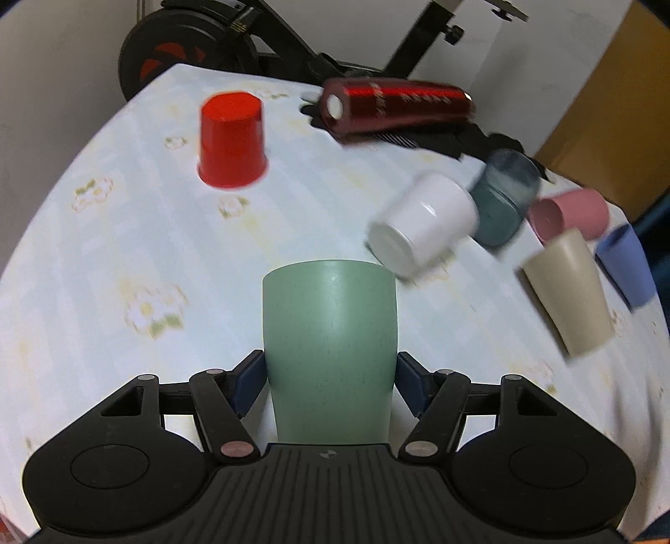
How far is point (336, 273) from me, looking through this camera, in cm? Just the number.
12.4

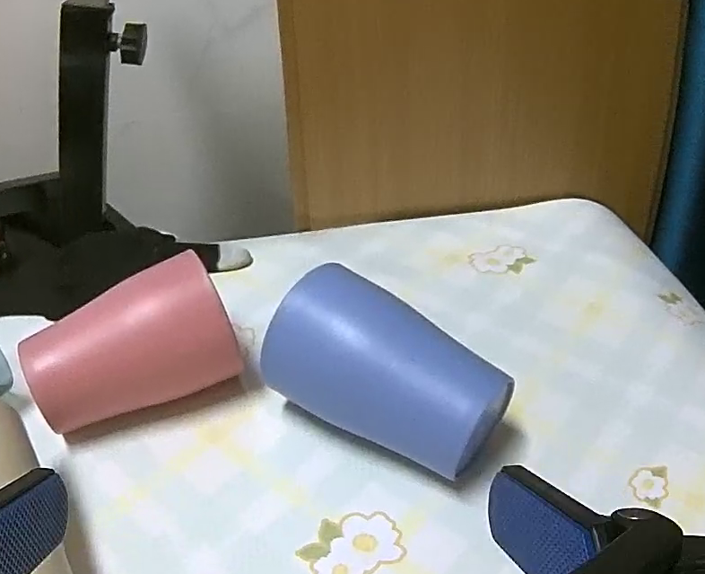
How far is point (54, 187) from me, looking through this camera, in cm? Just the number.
78.1

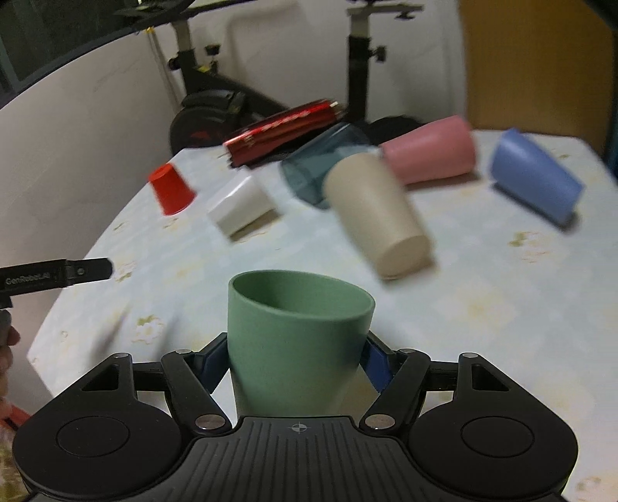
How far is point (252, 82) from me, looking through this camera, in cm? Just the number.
98.3

